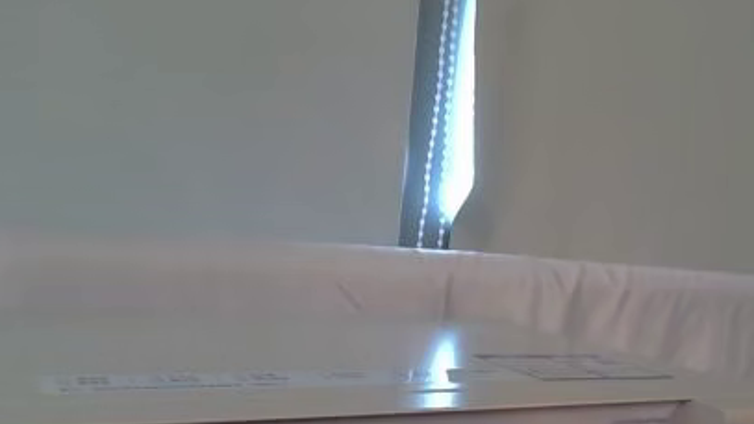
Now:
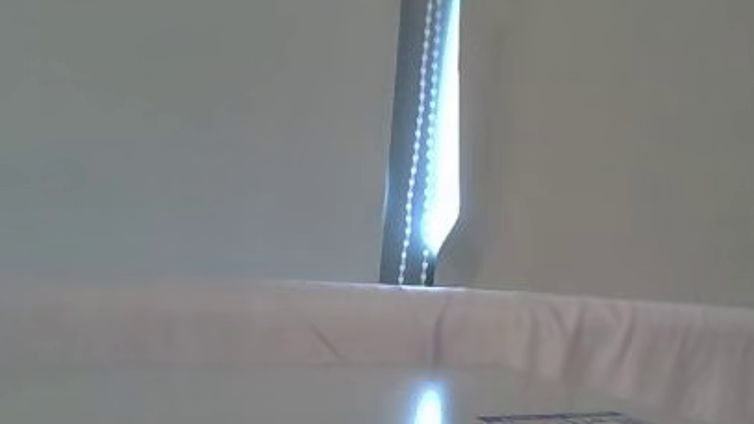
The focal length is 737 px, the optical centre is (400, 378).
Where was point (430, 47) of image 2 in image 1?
[447, 37]
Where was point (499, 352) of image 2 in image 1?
[504, 309]
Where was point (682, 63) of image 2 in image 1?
[687, 41]
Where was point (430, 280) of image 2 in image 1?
[446, 244]
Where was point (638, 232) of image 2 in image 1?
[643, 202]
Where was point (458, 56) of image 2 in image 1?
[473, 44]
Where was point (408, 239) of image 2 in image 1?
[426, 207]
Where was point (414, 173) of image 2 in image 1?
[432, 146]
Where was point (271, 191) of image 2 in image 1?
[300, 164]
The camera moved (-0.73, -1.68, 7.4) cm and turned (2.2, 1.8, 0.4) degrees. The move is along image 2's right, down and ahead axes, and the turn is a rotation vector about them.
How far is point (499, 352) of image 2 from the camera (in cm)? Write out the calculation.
Match in image 1: (504, 309)
Lens distortion: small
Corrected for the turn = (504, 309) rotated by (-2.2, -1.8, -0.4) degrees = (480, 337)
Disparity in x = 480 − 499 = -19 px
Pixels from centre = 480 − 400 = 80 px
Depth = (focal length × move right − pixels from centre × move ahead) / disparity = (737 × (-0.73) − 80 × 7.4) / (-19) = (-538.01 − 592) / (-19) = -1130.01 / (-19) = 59.5 cm
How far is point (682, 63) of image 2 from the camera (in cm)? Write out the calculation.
Match in image 1: (687, 41)
Lens distortion: small
Corrected for the turn = (687, 41) rotated by (-2.2, -1.8, -0.4) degrees = (654, 76)
Disparity in x = 654 − 682 = -28 px
Pixels from centre = 654 − 400 = 254 px
Depth = (focal length × move right − pixels from centre × move ahead) / disparity = (737 × (-0.73) − 254 × 7.4) / (-28) = (-538.01 − 1879.6) / (-28) = -2417.61 / (-28) = 86.3 cm
